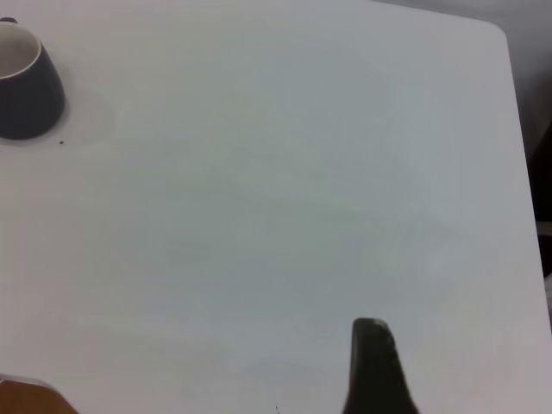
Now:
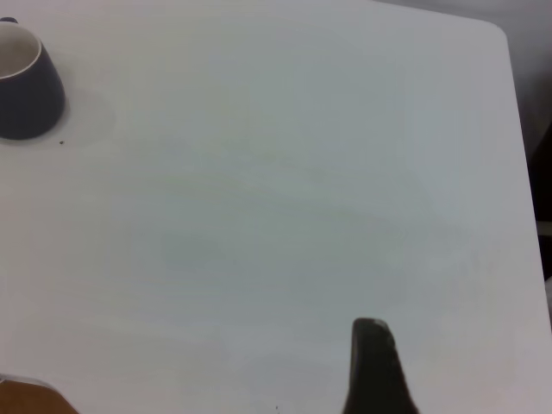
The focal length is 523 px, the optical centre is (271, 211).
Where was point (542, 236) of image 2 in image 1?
[542, 236]
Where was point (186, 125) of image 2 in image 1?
[186, 125]
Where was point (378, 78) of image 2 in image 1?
[377, 79]
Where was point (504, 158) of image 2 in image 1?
[503, 158]
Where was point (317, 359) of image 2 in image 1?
[316, 359]
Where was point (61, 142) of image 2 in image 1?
[61, 142]
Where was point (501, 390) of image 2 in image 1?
[500, 390]
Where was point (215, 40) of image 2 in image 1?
[214, 41]
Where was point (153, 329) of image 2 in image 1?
[152, 329]
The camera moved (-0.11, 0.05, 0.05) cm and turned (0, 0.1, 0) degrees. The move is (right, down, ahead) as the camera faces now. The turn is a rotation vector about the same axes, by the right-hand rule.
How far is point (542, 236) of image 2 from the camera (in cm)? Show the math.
Match in image 1: (542, 236)
Lens distortion: small
Without the rotation = (542, 236) rotated by (0, -0.1, 0) degrees = (541, 236)
Shift in x = 541 - 542 = -1 px, too small to triangulate
Depth by eye ~ 67.8 cm
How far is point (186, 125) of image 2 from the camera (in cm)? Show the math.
Match in image 1: (186, 125)
Lens distortion: small
Without the rotation = (186, 125) rotated by (0, -0.1, 0) degrees = (185, 125)
Shift in x = 185 - 186 = -1 px, too small to triangulate
Depth by eye ~ 57.3 cm
